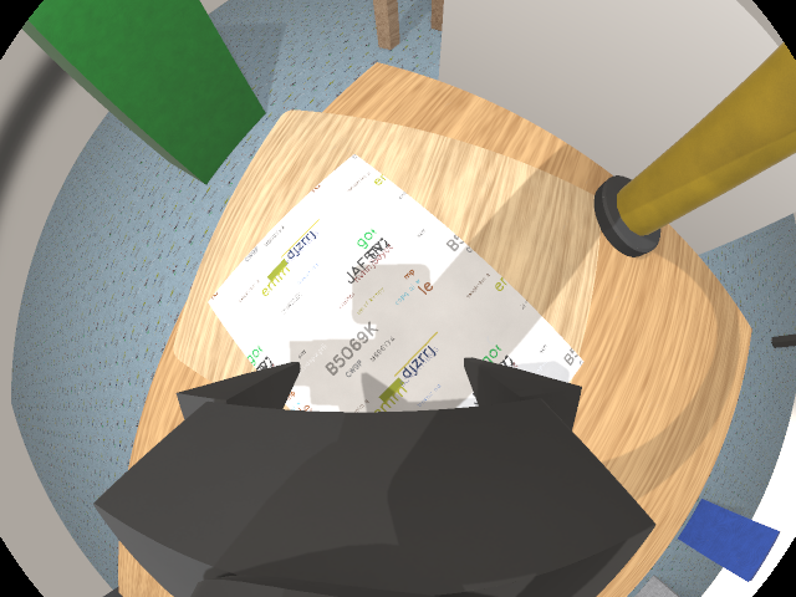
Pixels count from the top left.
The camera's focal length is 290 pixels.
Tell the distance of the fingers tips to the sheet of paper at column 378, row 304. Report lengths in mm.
88 mm
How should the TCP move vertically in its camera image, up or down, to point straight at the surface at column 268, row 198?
up
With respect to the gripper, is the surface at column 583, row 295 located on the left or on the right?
right
